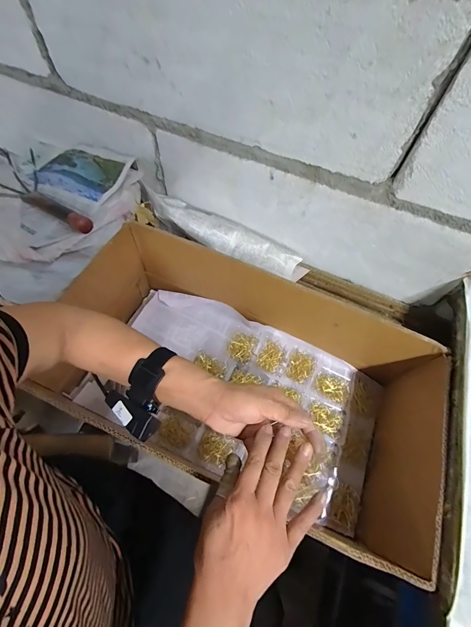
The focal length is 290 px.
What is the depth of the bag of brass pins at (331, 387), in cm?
59.5
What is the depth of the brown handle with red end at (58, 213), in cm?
50.7
